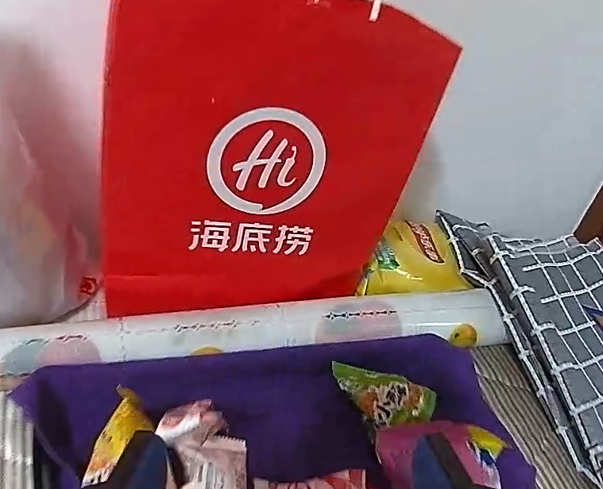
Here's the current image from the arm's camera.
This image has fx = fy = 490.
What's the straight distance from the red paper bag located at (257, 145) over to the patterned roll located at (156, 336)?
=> about 148mm
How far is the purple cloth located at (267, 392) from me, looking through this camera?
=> about 349mm
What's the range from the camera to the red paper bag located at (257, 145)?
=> about 325mm
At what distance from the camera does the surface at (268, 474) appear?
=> about 299mm
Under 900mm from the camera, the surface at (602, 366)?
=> yes
